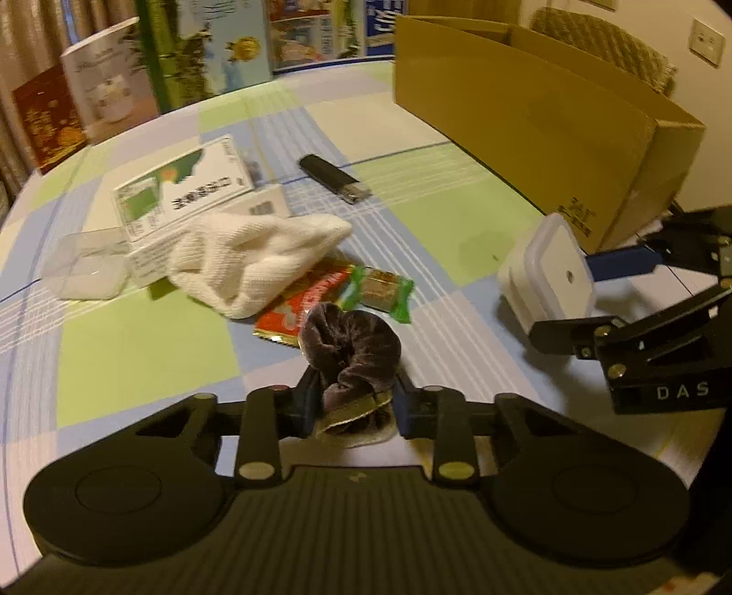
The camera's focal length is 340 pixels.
In terms of distance to the camera, which is greater: the scrunchie near 350,348 or the spot at 516,435?
The scrunchie near 350,348

Please tell me the depth of the spot at 552,311 as seen from the camera. (in mm) A rough figure will do. Say it as you would aloud.
One hundred fifty-two millimetres

How far away from the viewer does the spot at 108,320 sit in mm? A rough figure will do. Say it as you would aloud.
Two hundred nine millimetres

Is the spot at 367,26 less than 1100 millimetres away from where the picture was taken? (Y/N)
Y

camera to the spot at 470,185 distance pls
(in mm) A rough figure will do. Say it as you would aloud.
Three hundred millimetres

